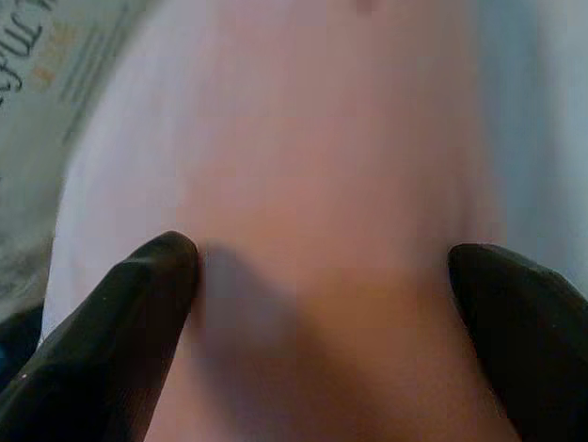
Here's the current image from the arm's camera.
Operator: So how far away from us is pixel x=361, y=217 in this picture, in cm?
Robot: It's 9.7 centimeters away.
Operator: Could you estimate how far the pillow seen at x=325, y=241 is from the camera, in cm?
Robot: It's roughly 9.7 centimeters from the lens.
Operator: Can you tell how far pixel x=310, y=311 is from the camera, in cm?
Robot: Roughly 9.3 centimeters from the viewpoint.
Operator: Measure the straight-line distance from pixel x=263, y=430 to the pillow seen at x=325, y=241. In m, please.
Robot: ~0.045 meters
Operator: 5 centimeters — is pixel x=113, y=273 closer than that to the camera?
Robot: no
